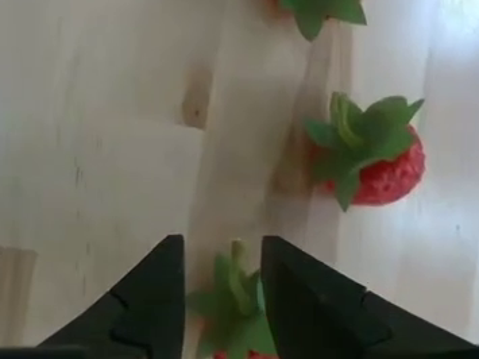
Relative move from jaws to the bench strawberry located at 238,335? Measure in meters. right: 0.002 metres / down: 0.027 metres / forward: 0.002 metres
